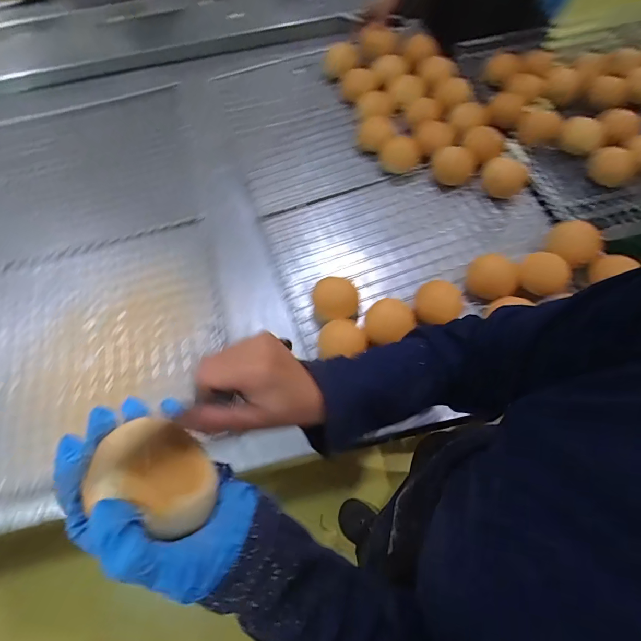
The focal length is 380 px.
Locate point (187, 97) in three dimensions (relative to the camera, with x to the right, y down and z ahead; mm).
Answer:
(-344, -574, 986)

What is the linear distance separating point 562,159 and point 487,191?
0.16 metres

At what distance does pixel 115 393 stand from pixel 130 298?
167mm

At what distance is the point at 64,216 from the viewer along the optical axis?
0.83 m

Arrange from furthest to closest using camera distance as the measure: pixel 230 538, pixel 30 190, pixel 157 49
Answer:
pixel 157 49, pixel 30 190, pixel 230 538

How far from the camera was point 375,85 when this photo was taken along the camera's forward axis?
89.0 centimetres

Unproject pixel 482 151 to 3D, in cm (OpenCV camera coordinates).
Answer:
(31.6, -33.1, 74.9)

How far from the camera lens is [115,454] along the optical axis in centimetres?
20.2

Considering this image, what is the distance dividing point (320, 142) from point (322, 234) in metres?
0.24

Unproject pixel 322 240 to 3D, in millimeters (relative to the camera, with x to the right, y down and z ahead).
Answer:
(3, -151, 725)

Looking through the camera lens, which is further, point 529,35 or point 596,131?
point 529,35

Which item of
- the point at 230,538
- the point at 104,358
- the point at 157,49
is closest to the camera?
the point at 230,538

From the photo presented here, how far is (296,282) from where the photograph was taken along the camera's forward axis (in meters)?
0.69

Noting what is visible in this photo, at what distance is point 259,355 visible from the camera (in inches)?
10.66

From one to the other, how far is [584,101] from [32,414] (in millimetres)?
1139

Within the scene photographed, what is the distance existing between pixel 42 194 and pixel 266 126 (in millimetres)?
517

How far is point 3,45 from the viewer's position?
1151mm

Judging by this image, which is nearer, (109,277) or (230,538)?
(230,538)

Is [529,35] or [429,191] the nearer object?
[429,191]

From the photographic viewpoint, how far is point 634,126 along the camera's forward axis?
0.81m

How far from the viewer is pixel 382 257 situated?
694 mm

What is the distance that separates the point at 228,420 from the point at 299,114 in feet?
2.70

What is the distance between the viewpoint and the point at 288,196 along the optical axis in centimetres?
77.3
